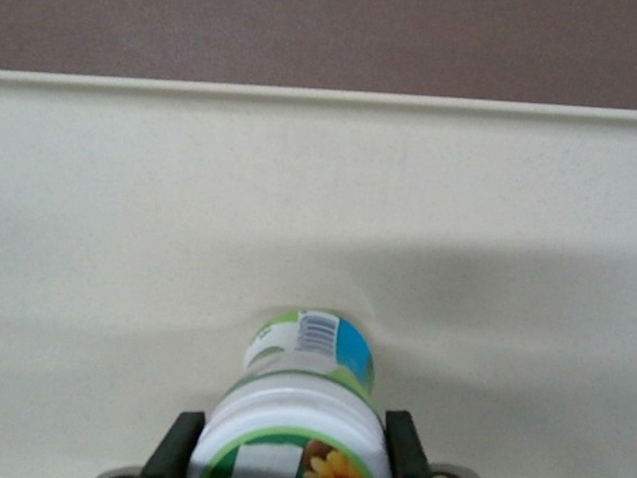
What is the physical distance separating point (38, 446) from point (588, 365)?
234mm

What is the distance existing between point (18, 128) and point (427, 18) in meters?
0.17

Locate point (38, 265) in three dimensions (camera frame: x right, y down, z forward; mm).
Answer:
(-114, 11, 215)

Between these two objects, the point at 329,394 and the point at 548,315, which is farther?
the point at 548,315

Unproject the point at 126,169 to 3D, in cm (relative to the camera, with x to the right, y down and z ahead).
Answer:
(-7.5, -2.8, 20.8)

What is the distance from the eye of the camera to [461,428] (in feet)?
0.70

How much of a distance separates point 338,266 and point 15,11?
15.9cm

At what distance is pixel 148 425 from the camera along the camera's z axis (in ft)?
0.73

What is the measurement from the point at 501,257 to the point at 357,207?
6.0cm

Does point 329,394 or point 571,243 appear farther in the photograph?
point 571,243

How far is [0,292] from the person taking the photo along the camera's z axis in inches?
8.57

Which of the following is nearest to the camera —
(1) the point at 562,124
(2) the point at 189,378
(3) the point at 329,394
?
(3) the point at 329,394

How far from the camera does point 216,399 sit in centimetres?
21.8

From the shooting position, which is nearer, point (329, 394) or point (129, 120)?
point (329, 394)

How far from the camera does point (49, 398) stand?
0.729 feet

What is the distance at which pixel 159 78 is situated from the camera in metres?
0.20

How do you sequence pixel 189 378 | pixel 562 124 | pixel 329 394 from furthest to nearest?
pixel 189 378 → pixel 562 124 → pixel 329 394

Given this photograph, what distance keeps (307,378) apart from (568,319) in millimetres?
123

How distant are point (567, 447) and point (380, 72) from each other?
0.17 m

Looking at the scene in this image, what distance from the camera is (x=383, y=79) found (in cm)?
20.0

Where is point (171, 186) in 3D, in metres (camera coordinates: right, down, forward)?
(-0.058, -0.021, 0.208)

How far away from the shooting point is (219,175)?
0.678 feet

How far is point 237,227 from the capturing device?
20.9 centimetres
